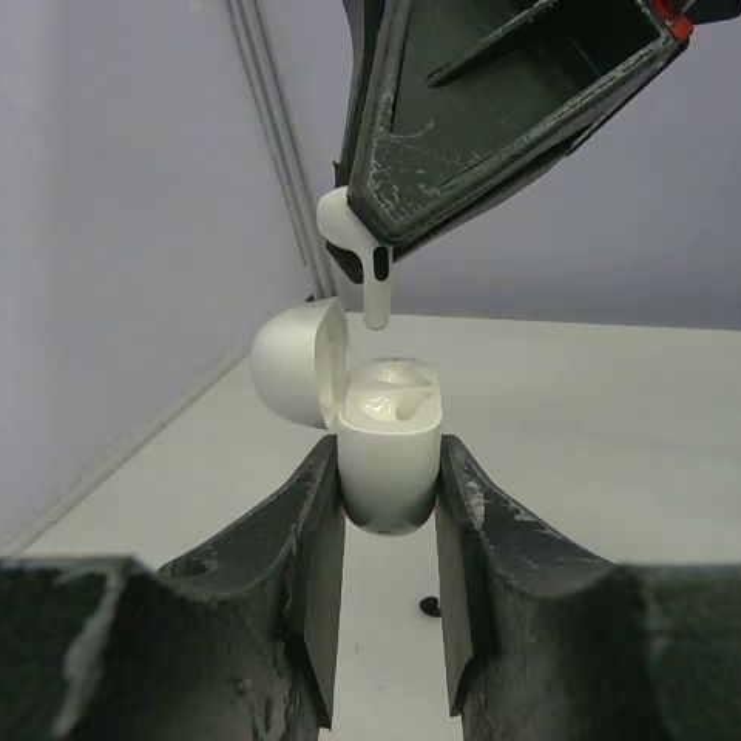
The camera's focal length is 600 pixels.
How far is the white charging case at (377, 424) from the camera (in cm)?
11.8
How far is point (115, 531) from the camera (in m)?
0.608
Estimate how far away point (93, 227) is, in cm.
66.0
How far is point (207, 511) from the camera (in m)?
0.609
